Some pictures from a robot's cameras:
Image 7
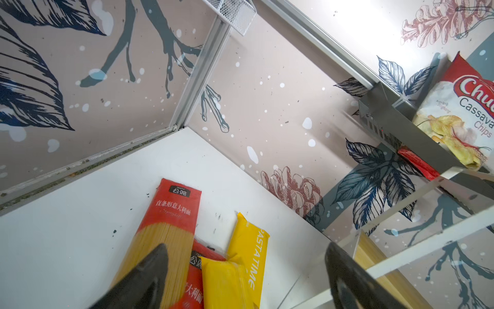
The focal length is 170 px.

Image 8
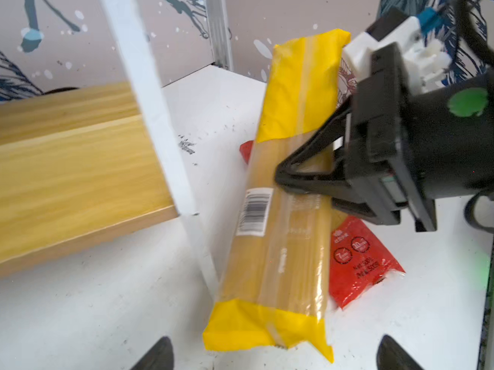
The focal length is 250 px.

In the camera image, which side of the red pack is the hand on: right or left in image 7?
Right.
